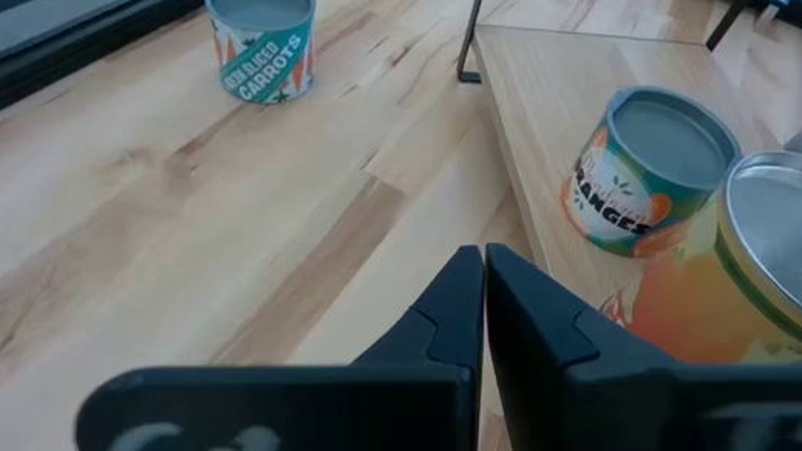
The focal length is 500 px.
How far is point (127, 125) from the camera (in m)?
0.298
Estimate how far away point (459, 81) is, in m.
0.382
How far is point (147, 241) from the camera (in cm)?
25.5
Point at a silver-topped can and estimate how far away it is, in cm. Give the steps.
Position in the image: (257, 2)
Edges: (215, 37), (312, 37)
Size in pixels = 312 - 215 = 97 px
Physical size ≈ 5.7 cm
Depth = focal length × physical size / size in pixels = 500 × 5.7 / 97 = 29.4 cm
